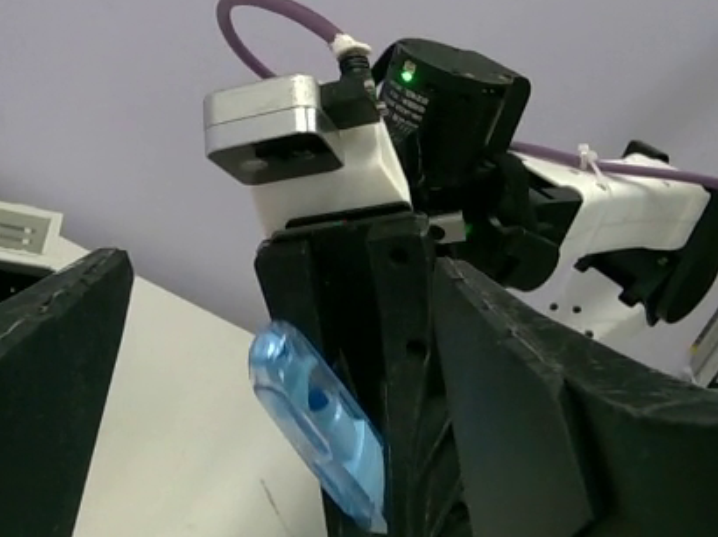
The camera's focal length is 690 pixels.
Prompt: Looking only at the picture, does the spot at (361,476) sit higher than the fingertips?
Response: No.

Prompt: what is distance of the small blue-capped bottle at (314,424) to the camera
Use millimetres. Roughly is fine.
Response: The depth is 191 mm.

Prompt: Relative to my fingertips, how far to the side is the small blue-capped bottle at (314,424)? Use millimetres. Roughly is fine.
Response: 9 mm to the right, roughly.

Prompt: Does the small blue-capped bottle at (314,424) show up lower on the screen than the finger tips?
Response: Yes.

